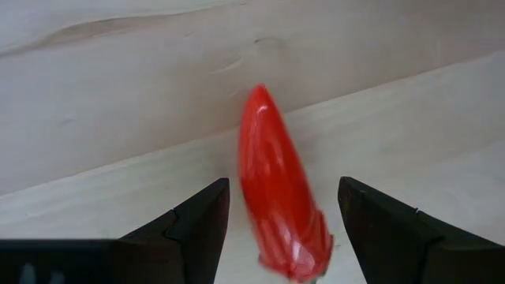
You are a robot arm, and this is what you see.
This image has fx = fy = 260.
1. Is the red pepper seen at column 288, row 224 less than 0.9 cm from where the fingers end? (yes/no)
No
